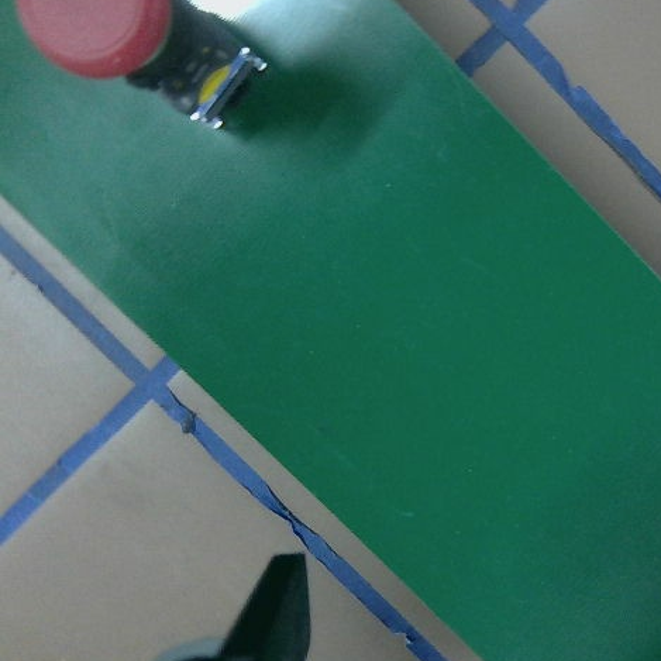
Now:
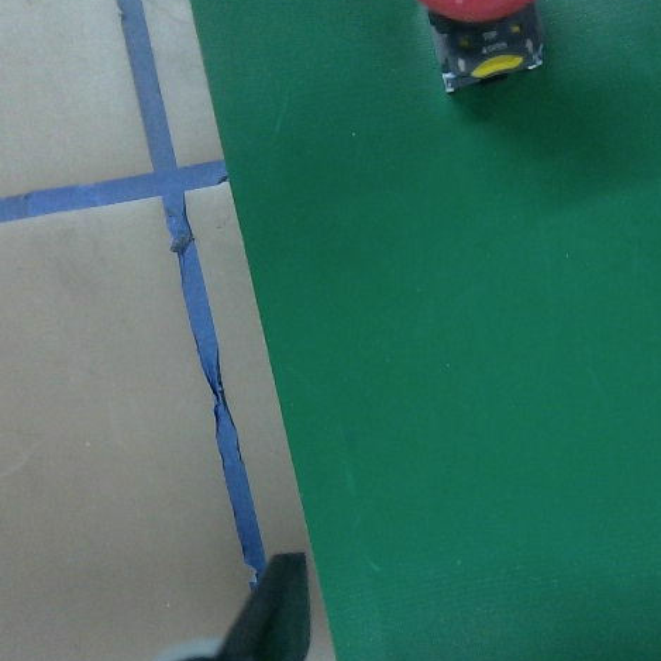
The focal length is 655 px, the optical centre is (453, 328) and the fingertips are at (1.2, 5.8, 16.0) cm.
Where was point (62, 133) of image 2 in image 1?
[54, 400]
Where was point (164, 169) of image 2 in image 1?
[141, 378]
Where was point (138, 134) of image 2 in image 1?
[107, 365]
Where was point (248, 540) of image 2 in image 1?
[384, 613]
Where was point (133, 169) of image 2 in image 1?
[119, 393]
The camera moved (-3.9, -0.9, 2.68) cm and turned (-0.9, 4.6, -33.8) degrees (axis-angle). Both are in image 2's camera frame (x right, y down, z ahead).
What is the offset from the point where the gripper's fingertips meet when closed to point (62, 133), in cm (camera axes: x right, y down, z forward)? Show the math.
Same point in image 1: (54, 400)
Lens distortion: small
Corrected for the turn = (54, 400) rotated by (0.9, -4.6, 33.8) degrees = (13, 131)
Shift in x = 13 - 62 = -49 px
Pixels from centre = 13 - 453 = -440 px
Depth = (focal length * move right - pixels from centre * move ahead) / shift = (655 * (-3.9) - (-440) * 2.68) / (-49) = (-2554.5 - (-1179.2)) / (-49) = -1375.3 / (-49) = 28.1 cm
Right of the camera = (x - centre x) * depth / focal length = (62 - 453) * 28.1 / 655 = -16.8 cm
Down from the camera = (y - centre y) * depth / focal length = (133 - 328) * 28.1 / 655 = -8.4 cm
From the fingertips = (right, down, depth) - fingertips = (-16.8, -8.4, 28.1) - (1.2, 5.8, 16.0) = (-18.0, -14.2, 12.1) cm
Between the fingers? no
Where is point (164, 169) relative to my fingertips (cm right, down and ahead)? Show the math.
Same point in image 1: (141, 378)
Lens distortion: small
Corrected for the turn = (141, 378) rotated by (0.9, -4.6, 33.8) degrees = (106, 165)
Shift in x = 106 - 164 = -58 px
Pixels from centre = 106 - 453 = -347 px
Depth = (focal length * move right - pixels from centre * move ahead) / shift = (655 * (-3.9) - (-347) * 2.68) / (-58) = (-2554.5 - (-929.96)) / (-58) = -1624.54 / (-58) = 28.0 cm
Right of the camera = (x - centre x) * depth / focal length = (164 - 453) * 28.0 / 655 = -12.4 cm
Down from the camera = (y - centre y) * depth / focal length = (169 - 328) * 28.0 / 655 = -6.8 cm
From the fingertips = (right, down, depth) - fingertips = (-12.4, -6.8, 28.0) - (1.2, 5.8, 16.0) = (-13.6, -12.6, 12.0) cm
Between the fingers? no
